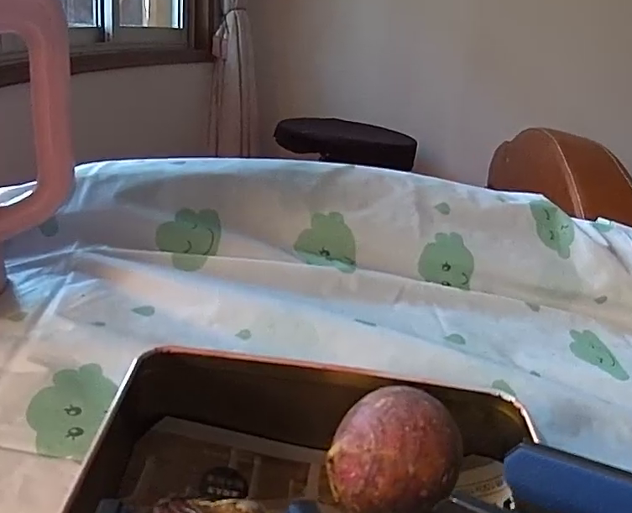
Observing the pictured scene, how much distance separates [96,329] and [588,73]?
2.583m

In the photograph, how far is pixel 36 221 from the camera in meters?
0.291

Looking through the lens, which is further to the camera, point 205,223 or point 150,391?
point 205,223

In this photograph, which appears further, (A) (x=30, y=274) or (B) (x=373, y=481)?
(A) (x=30, y=274)

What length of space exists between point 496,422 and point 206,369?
0.380 ft

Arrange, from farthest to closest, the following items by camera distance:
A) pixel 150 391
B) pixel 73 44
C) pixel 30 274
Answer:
pixel 73 44
pixel 30 274
pixel 150 391

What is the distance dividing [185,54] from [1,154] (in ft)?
3.455

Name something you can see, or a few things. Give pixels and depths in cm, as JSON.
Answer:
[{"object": "clothed table", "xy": [306, 316], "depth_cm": 29.2}]

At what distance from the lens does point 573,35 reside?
82.58 inches

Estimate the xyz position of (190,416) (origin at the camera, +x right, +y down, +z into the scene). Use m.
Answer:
(-0.050, 0.064, 0.195)

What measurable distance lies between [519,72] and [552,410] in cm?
238.0

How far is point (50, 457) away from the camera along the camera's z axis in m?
0.173

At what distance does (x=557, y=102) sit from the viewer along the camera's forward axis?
2241mm

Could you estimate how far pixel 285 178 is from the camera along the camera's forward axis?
0.388 m

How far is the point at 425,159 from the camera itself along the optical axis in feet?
8.197

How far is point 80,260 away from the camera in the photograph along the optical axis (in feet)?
1.046

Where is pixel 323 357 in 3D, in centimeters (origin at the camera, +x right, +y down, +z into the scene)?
(0.4, 5.3, 26.7)

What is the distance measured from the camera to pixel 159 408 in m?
0.190
